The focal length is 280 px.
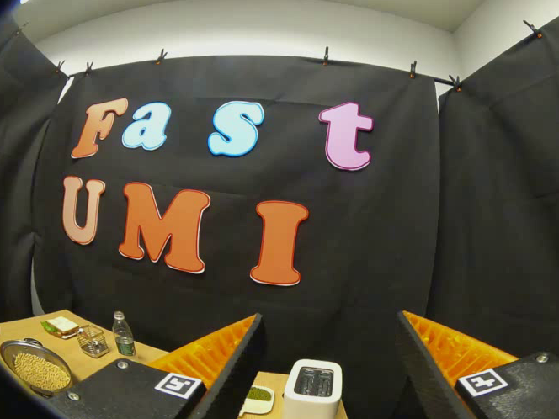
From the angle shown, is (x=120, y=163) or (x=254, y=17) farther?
(x=254, y=17)

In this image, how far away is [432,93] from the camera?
90.4 centimetres

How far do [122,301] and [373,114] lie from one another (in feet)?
4.096

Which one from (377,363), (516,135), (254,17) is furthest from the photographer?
(254,17)

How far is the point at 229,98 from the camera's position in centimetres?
94.6

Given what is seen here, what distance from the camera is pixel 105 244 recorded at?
89.6cm

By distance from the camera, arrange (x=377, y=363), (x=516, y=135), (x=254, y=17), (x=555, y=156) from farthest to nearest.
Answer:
(x=254, y=17) → (x=377, y=363) → (x=516, y=135) → (x=555, y=156)

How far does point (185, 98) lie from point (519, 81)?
4.036ft

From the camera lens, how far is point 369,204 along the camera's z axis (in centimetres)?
85.3

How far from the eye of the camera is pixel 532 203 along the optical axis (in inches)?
18.38

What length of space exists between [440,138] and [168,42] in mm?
2041

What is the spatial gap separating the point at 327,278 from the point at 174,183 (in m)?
0.642

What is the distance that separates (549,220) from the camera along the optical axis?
1.315 feet

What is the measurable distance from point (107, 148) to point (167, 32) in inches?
57.87

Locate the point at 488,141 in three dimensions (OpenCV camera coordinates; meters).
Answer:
(0.694, -0.260, 0.674)

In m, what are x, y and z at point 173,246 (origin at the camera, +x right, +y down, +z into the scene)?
(-0.369, 0.146, 0.874)

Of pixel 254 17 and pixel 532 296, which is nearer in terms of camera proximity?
pixel 532 296

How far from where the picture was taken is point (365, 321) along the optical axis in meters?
0.795

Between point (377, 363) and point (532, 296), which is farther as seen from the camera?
point (377, 363)

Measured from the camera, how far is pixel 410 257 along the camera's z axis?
32.31 inches

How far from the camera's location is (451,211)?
837mm

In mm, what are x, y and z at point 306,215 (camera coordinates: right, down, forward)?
(88, 23, 866)

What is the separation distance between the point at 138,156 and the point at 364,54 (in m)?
1.619
